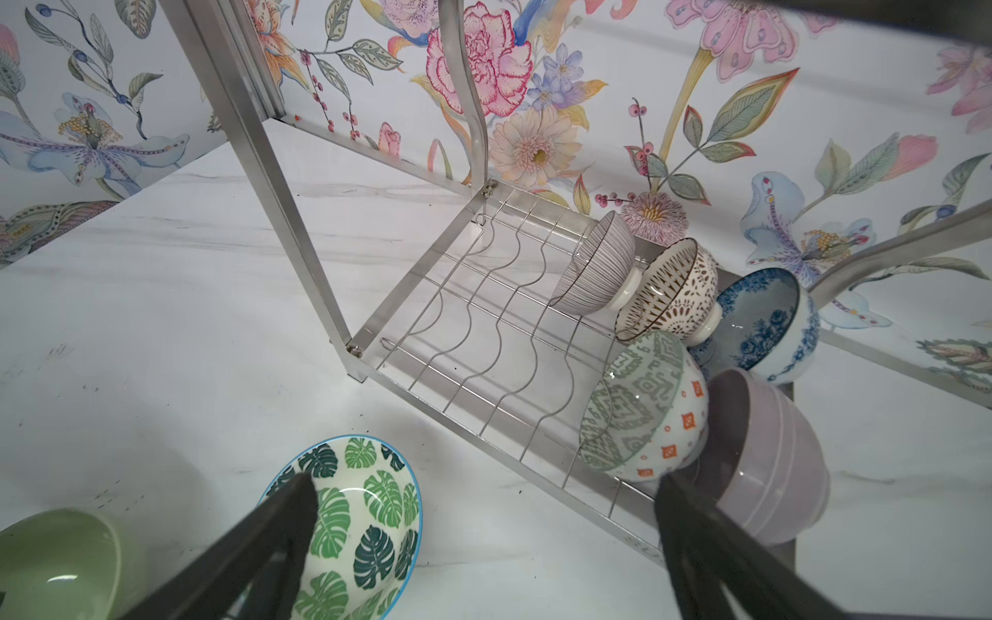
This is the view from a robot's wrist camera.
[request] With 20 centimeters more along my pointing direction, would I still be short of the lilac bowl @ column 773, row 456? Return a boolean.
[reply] False
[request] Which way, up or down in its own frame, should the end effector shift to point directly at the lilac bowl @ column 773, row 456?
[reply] down
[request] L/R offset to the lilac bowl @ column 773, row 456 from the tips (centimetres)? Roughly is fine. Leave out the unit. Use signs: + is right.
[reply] 17
